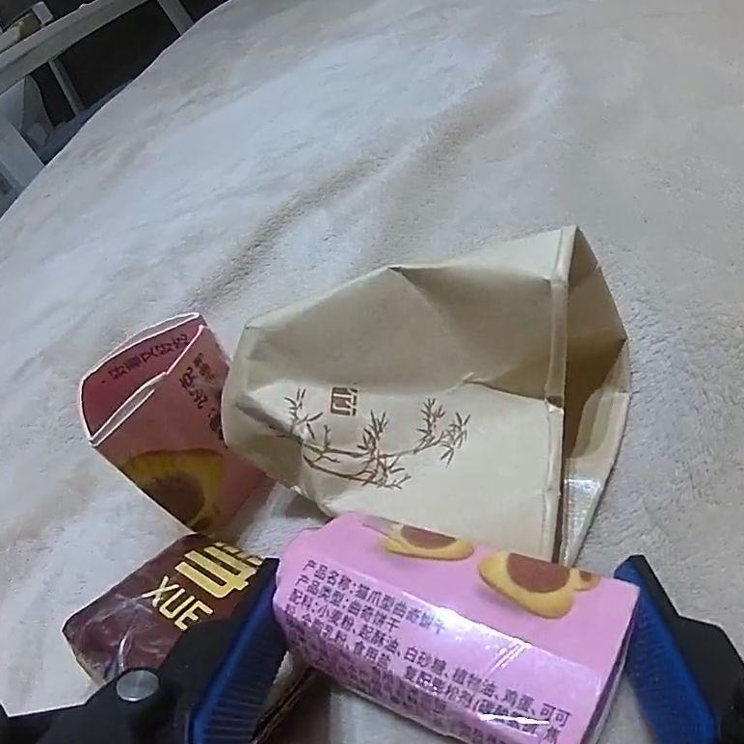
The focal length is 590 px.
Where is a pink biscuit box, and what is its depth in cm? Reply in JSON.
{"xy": [456, 642], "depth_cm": 9.4}
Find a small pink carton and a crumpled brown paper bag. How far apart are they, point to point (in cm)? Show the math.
Small pink carton: pixel (167, 439), depth ≈ 13.8 cm
Crumpled brown paper bag: pixel (417, 411), depth ≈ 13.1 cm
Difference across the image ≈ 6.5 cm
Depth difference = 13.8 − 13.1 = 0.7 cm
Distance = √(difference across the image² + depth difference²) = √(6.5² + 0.7²) = 6.5 cm
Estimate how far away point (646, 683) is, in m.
0.09
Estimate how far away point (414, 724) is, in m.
0.11
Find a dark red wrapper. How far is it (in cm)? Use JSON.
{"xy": [157, 613], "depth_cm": 12.8}
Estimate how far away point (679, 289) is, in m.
0.16
